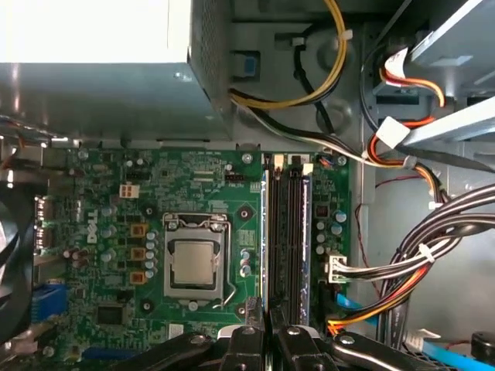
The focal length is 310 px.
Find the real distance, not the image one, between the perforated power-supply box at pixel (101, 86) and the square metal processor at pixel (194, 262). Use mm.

148

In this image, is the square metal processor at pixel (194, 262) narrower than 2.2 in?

yep

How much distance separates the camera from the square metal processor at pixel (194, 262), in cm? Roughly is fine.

23

